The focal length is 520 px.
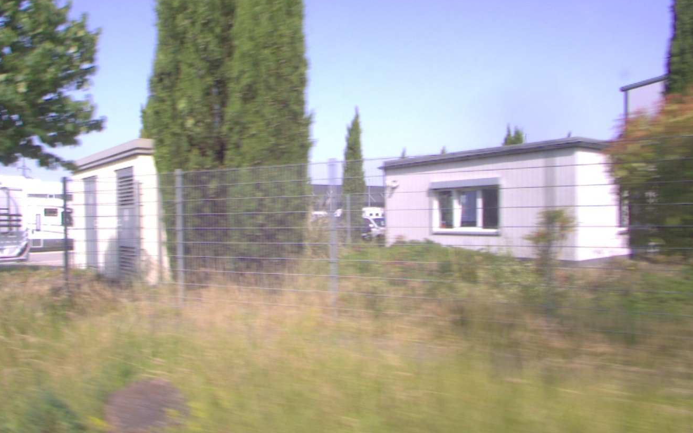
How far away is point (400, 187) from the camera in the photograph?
16760 millimetres

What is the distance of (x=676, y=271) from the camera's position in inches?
460

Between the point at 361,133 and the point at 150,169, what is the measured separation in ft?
44.4

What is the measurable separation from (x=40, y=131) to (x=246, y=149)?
3.24 meters

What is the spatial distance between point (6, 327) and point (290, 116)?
4752 millimetres

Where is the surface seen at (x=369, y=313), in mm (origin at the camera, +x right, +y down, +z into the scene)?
(282, 1217, 6846)

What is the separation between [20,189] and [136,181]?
7139 mm

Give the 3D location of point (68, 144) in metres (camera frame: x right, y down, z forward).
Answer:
(-3.16, -0.79, 5.62)

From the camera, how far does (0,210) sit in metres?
13.5

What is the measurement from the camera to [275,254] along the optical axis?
26.1 feet

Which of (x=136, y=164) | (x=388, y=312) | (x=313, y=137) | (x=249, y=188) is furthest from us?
(x=136, y=164)

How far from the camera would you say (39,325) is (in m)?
5.53

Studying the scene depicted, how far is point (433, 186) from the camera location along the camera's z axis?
15595 millimetres

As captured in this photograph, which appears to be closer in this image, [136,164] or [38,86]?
[38,86]

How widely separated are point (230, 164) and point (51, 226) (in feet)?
76.4

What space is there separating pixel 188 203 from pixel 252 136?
1499 millimetres

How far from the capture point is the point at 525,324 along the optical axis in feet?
19.4

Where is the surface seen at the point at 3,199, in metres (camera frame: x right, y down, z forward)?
(-9.62, -0.46, 13.67)

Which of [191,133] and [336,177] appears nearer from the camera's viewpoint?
[336,177]

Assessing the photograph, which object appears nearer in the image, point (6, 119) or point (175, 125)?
point (6, 119)

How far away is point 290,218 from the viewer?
313 inches

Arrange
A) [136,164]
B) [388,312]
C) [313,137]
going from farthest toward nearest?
[136,164], [313,137], [388,312]

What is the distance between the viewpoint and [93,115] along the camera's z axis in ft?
17.8
